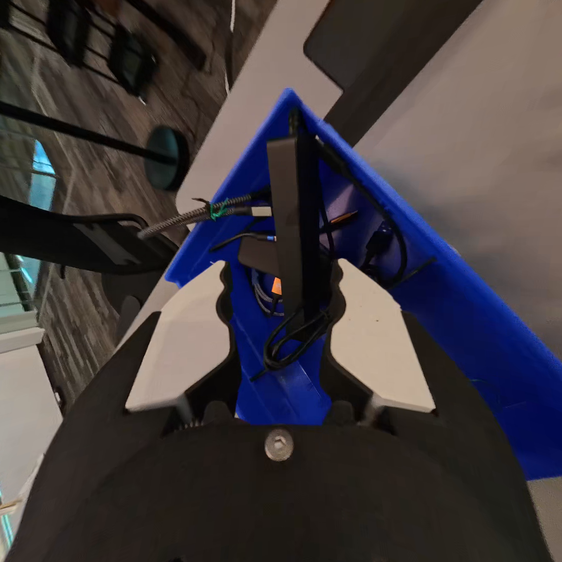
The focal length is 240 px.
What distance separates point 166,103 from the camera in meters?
1.463

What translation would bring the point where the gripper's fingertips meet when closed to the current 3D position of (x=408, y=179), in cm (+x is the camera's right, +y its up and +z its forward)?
(11.4, 8.0, 6.8)

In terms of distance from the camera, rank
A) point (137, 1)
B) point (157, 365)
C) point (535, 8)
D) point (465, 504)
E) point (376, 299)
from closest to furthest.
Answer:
1. point (465, 504)
2. point (157, 365)
3. point (376, 299)
4. point (535, 8)
5. point (137, 1)

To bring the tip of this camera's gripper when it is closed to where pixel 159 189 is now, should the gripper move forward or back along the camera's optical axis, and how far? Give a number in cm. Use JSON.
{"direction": "forward", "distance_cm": 134.5}

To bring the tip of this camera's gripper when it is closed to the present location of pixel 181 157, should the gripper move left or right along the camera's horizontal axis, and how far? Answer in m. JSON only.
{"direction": "left", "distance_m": 0.582}

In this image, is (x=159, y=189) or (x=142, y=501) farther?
(x=159, y=189)

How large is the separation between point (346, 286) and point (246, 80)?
32.0 cm

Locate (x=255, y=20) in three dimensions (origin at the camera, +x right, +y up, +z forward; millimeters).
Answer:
(-116, 1181, 1071)

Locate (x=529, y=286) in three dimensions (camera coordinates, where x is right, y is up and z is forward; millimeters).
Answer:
(187, -4, 177)

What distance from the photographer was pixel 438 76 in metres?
0.191

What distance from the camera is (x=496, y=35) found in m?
0.171

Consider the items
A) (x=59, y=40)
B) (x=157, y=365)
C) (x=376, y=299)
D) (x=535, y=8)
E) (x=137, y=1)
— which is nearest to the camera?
(x=157, y=365)

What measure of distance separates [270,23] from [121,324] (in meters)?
0.863

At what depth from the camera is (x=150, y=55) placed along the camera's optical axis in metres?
1.396

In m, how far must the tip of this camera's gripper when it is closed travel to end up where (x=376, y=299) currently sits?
0.063

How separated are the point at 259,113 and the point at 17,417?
4970 millimetres

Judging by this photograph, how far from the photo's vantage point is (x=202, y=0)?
1217 millimetres

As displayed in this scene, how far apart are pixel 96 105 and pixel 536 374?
2886 mm

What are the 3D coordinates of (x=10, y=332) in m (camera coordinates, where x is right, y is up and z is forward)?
(-3.990, -0.755, 3.484)

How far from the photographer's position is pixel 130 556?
3.6 centimetres

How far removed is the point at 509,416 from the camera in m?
0.185

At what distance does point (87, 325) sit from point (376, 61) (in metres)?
3.378

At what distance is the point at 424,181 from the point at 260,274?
200 millimetres

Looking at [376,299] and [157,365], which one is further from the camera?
[376,299]

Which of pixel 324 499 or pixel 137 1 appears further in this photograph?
pixel 137 1

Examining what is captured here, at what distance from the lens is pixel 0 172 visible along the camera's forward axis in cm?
366.2

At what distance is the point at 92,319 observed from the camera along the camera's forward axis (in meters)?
2.539
